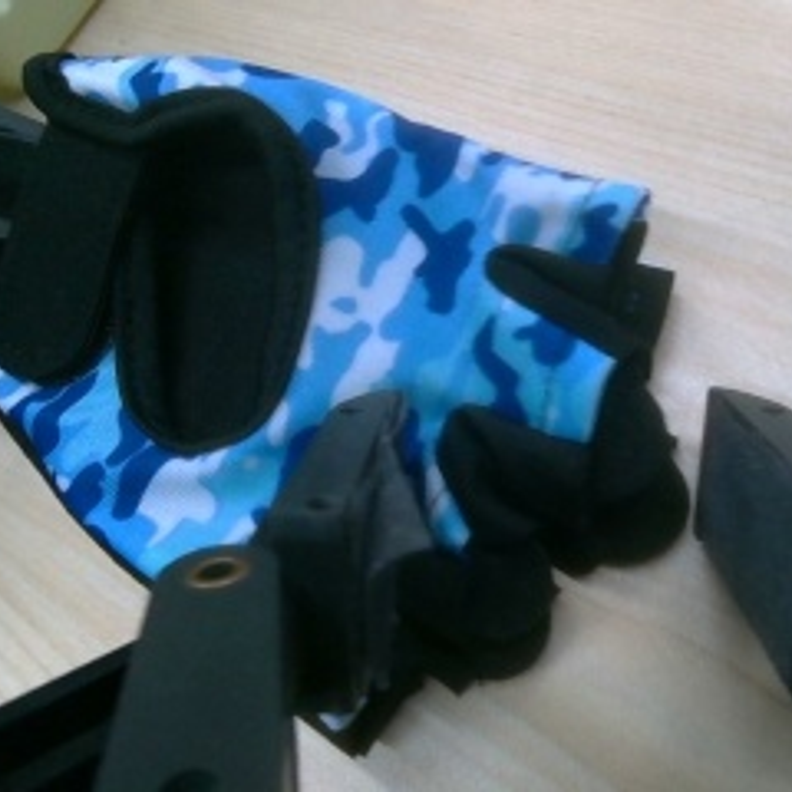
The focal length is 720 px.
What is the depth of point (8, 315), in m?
0.133
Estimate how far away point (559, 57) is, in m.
0.155
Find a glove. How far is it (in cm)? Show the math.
Position in the image: (394, 229)
Edges: (4, 256), (680, 479)
Size in pixels = √((680 - 4)² + (479 - 256)²) = 712 px
Actual size ≈ 12.5 cm
Depth = focal length × actual size / size in pixels = 720 × 12.5 / 712 = 12.6 cm
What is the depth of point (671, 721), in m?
0.104
